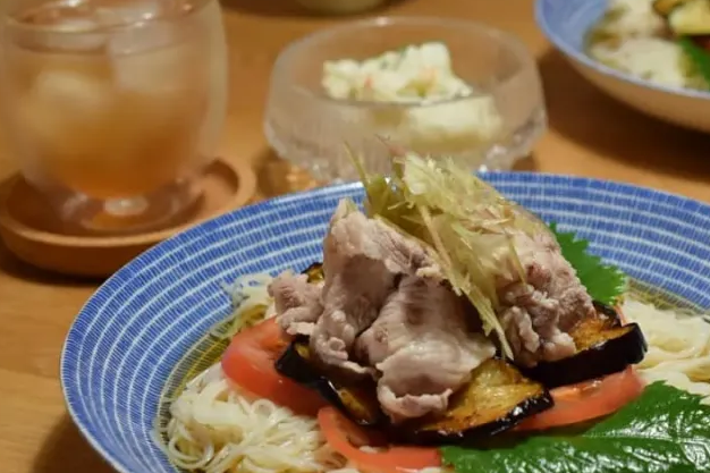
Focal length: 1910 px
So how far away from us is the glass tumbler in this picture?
The range from the camera to the glass tumbler is 0.659 m.
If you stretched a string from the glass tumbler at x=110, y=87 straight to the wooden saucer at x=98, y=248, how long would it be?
The segment joining the glass tumbler at x=110, y=87 and the wooden saucer at x=98, y=248 has a length of 0.056 m.
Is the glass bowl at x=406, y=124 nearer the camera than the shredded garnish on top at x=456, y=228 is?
no
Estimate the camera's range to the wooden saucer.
From the lens, the wooden saucer is about 0.653 m away.
